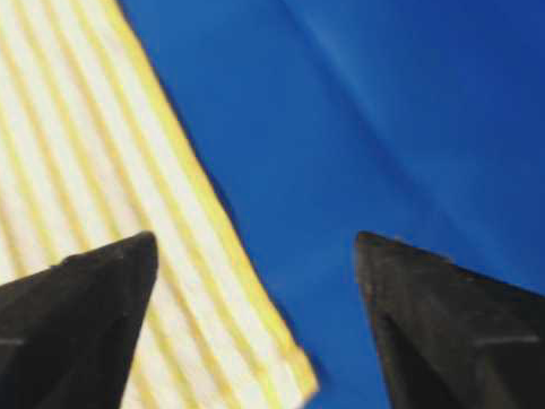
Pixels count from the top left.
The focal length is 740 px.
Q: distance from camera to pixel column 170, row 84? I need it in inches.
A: 13.7 inches.
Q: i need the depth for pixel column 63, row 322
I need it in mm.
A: 100 millimetres.
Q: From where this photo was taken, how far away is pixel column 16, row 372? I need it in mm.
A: 85 millimetres.
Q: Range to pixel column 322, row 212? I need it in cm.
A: 31.3 centimetres.
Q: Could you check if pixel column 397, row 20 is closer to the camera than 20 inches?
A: Yes.
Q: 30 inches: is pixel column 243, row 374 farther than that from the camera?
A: No.
